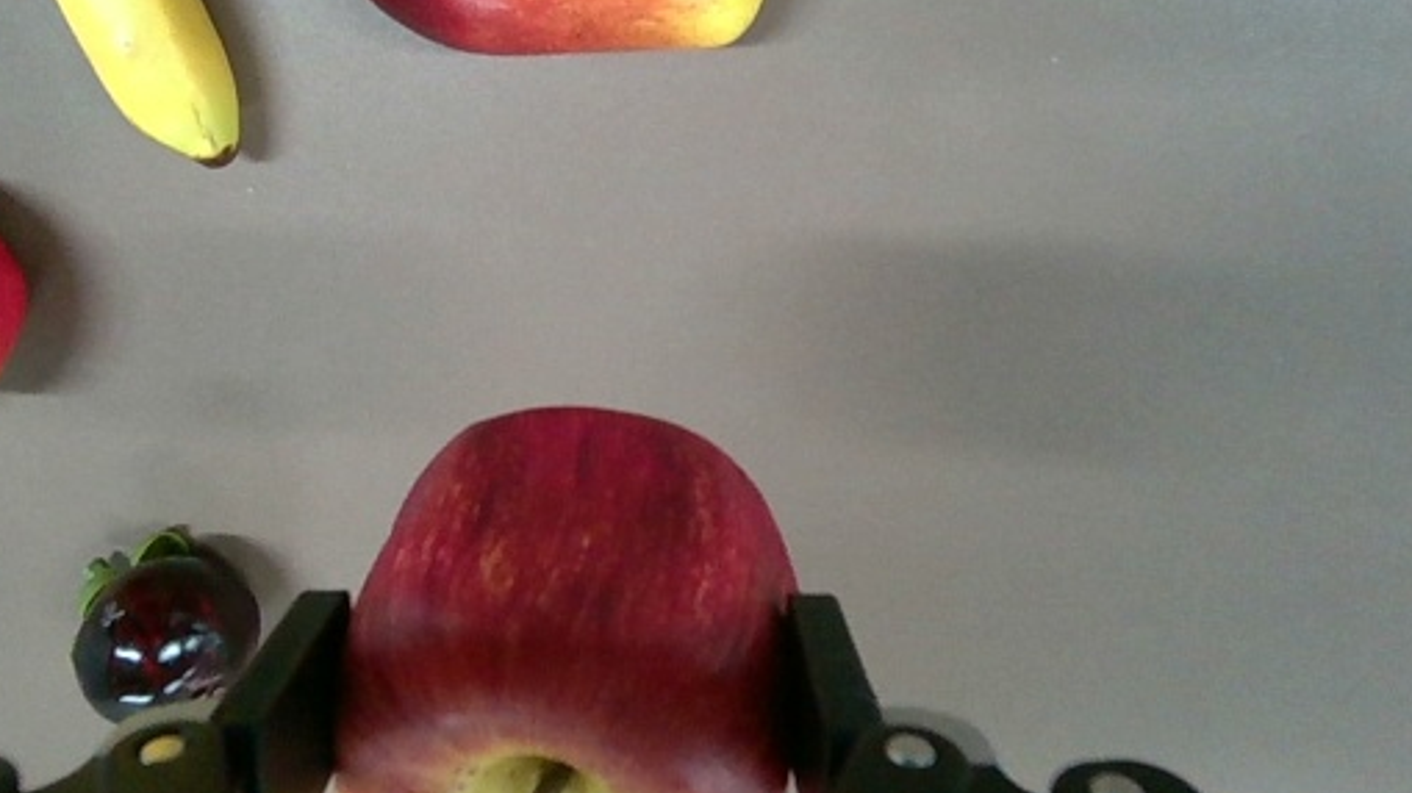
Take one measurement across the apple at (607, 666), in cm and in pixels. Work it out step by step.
True size ≈ 5.7 cm
Endpoints: (344, 658), (779, 672)
Size in pixels = √((779 - 344)² + (672 - 658)²) = 435 px
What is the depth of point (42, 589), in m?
0.418
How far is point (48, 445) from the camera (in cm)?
40.0
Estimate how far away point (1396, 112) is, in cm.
30.9
